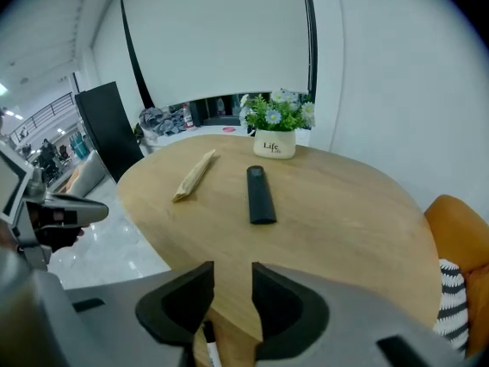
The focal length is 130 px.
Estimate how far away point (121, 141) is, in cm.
98.6
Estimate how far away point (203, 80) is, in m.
0.700
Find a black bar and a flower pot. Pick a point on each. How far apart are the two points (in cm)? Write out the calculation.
Black bar: at (257, 194), depth ≈ 23.6 cm
Flower pot: at (275, 129), depth ≈ 30.2 cm
Offset across the image ≈ 18.3 cm
Depth offset = 30.2 - 23.6 = 6.6 cm
Straight-line distance = sqrt(offset across the image^2 + depth offset^2) = sqrt(18.3^2 + 6.6^2) = 19.5 cm
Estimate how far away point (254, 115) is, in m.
0.294
